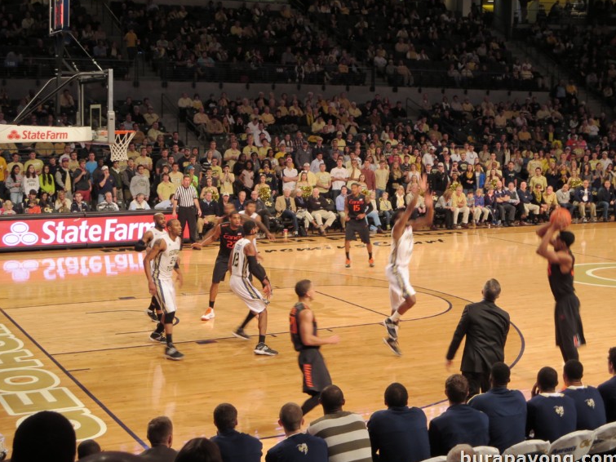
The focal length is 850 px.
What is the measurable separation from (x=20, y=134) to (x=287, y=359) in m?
4.34

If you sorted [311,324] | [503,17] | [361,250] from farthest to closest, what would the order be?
1. [503,17]
2. [361,250]
3. [311,324]

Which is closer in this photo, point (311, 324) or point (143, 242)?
point (311, 324)

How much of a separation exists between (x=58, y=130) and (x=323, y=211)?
39.0 feet

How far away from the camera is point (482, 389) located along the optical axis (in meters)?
8.30

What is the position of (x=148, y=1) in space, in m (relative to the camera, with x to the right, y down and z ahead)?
(-5.54, -7.96, 29.44)

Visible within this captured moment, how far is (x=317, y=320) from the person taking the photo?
490 inches

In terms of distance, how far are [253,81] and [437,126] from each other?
21.1 feet

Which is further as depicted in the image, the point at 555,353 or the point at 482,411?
the point at 555,353

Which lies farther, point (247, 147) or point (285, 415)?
point (247, 147)

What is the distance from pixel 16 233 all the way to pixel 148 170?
12.2ft

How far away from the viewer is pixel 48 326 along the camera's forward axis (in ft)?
39.5

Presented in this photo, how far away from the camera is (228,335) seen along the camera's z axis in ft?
38.7

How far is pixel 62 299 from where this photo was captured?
13.9 metres

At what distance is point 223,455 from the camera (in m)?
5.75

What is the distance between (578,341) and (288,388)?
3.16 m

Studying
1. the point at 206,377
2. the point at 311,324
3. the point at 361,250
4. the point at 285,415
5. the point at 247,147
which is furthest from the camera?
the point at 247,147

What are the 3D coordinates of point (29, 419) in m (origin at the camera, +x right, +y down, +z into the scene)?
(-0.96, 0.65, 2.92)

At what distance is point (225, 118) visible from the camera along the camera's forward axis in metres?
25.4

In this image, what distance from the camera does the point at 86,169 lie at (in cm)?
2070

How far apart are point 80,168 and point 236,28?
11.3 meters

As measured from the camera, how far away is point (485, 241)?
21.4m

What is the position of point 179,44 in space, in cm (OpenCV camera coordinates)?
(-424, -614, 2796)
